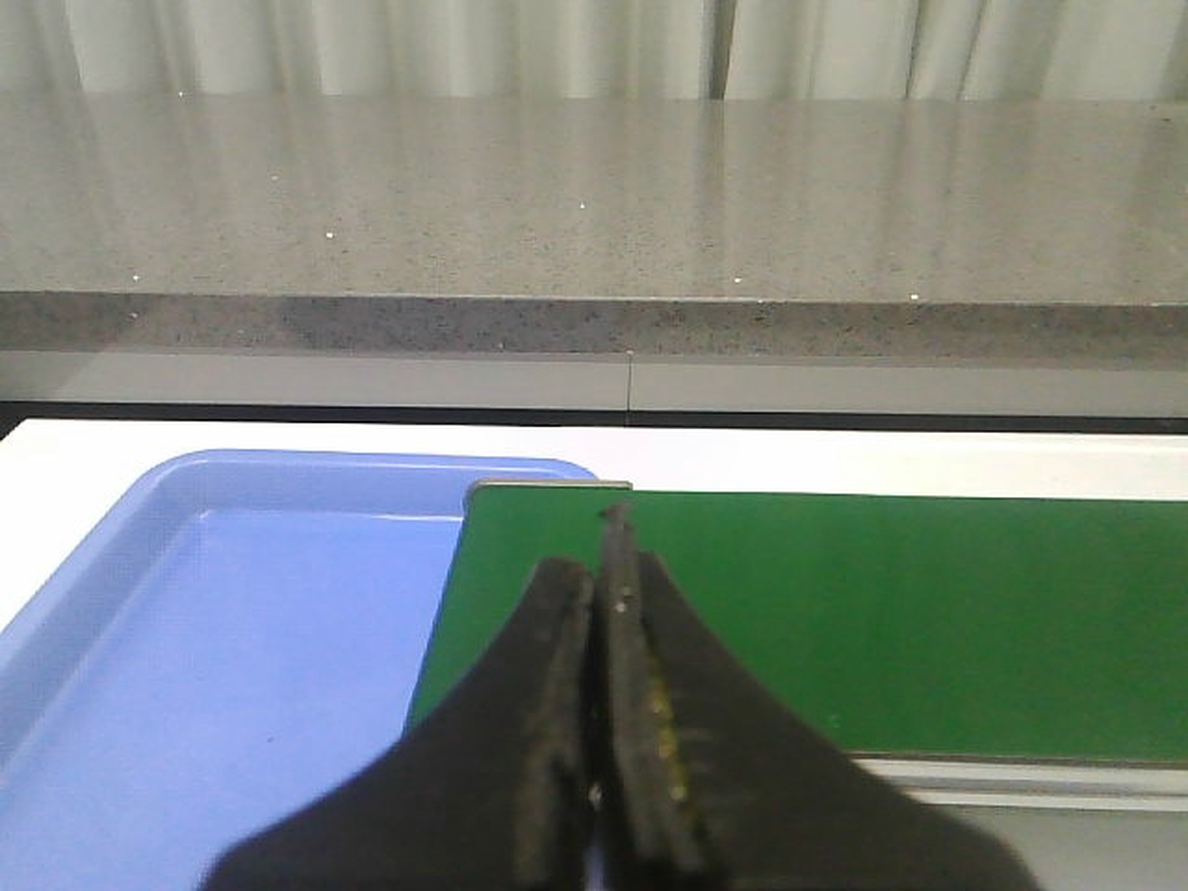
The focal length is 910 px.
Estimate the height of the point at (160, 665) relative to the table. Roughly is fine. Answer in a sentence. It's 0 cm up.
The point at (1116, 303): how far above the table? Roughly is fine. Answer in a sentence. It's 9 cm up.
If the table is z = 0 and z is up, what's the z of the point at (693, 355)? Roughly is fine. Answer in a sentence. It's 5 cm up.
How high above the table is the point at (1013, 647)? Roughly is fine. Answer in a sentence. It's 6 cm up.
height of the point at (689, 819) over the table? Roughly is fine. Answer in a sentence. It's 25 cm up.
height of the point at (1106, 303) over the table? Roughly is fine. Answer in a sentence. It's 9 cm up.
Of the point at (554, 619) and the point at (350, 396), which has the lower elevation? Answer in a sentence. It's the point at (350, 396).
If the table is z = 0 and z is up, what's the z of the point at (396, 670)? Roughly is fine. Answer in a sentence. It's 0 cm up.
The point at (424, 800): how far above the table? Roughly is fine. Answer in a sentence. It's 25 cm up.
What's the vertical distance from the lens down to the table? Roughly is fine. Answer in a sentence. It's 30 cm up.
